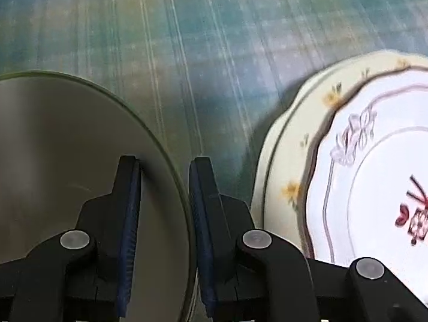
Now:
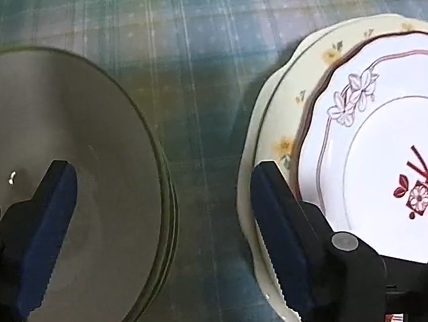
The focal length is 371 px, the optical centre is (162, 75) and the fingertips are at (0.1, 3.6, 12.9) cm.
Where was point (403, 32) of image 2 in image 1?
[399, 69]
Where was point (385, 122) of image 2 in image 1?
[384, 156]
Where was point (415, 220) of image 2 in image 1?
[417, 245]
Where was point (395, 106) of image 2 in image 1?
[393, 140]
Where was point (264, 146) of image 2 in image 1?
[272, 190]
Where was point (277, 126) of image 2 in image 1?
[284, 171]
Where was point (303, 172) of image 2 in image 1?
[310, 212]
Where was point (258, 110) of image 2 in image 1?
[265, 157]
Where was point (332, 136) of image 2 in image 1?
[335, 176]
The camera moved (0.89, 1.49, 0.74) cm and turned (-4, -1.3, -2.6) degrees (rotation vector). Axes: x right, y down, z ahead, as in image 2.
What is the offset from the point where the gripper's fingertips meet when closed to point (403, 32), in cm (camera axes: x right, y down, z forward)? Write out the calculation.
In image 1: (399, 69)
Lens distortion: too large to triangulate
Estimated depth ~ 18.7 cm
Right of the camera ~ 14.4 cm
Down from the camera ~ -2.5 cm
From the fingertips = (right, down, depth) - fingertips = (14.4, -2.5, 18.7) - (0.1, 3.6, 12.9) = (14.3, -6.1, 5.8) cm
Between the fingers? no
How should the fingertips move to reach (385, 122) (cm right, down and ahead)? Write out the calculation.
In image 1: (384, 156)
Lens distortion: too large to triangulate
Estimated depth ~ 18.6 cm
Right of the camera ~ 12.9 cm
Down from the camera ~ 2.8 cm
From the fingertips = (right, down, depth) - fingertips = (12.9, 2.8, 18.6) - (0.1, 3.6, 12.9) = (12.8, -0.8, 5.7) cm
Between the fingers? no
